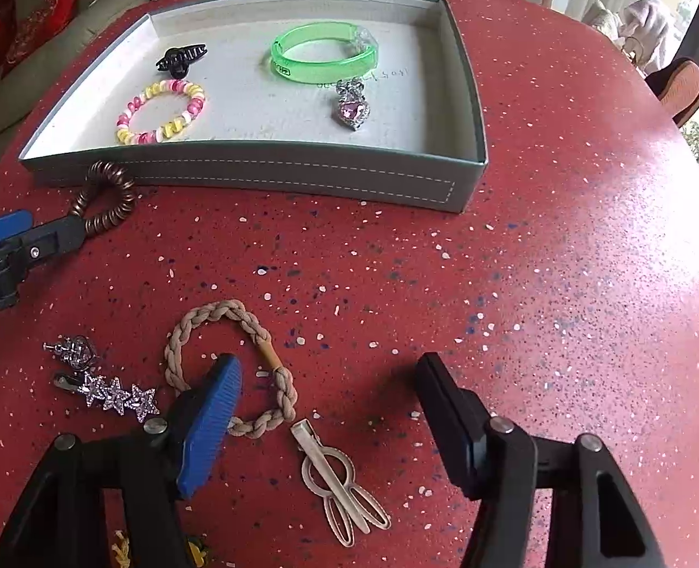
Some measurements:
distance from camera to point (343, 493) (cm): 10.9
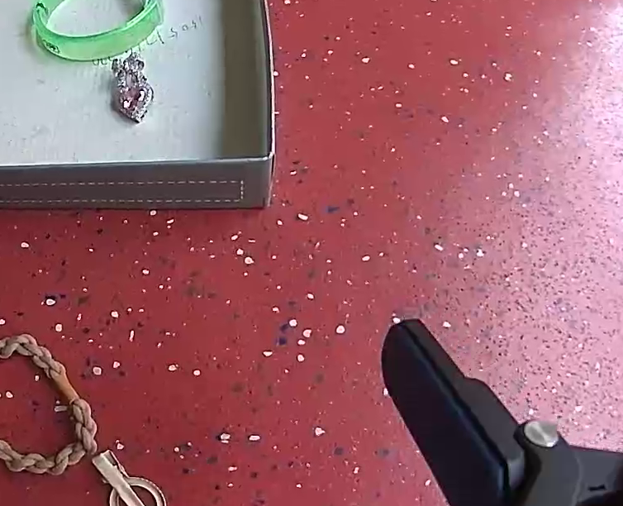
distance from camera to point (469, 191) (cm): 22.8
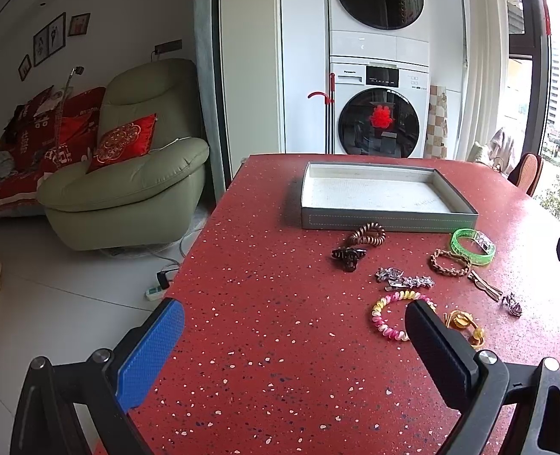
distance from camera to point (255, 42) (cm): 96.0
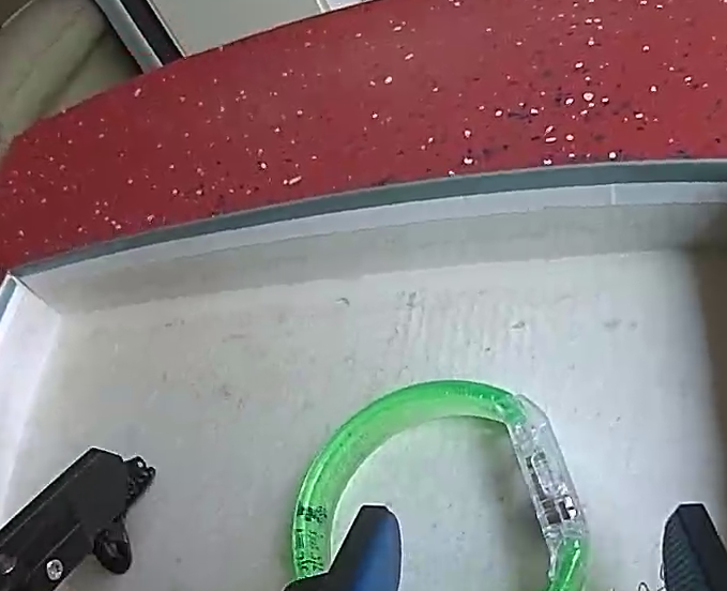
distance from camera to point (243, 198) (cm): 27.4
